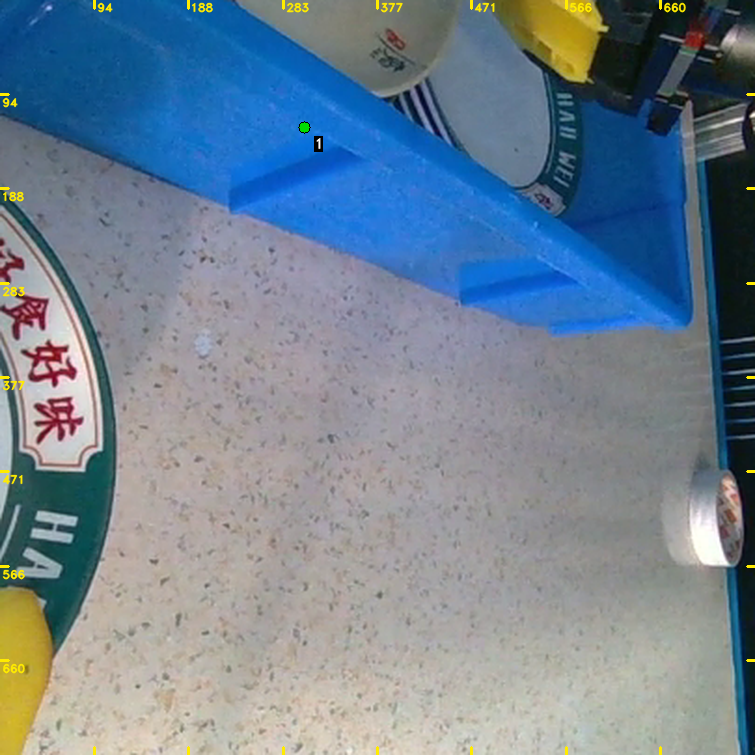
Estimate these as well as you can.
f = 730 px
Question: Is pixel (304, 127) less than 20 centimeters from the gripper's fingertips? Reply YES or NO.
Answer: YES.

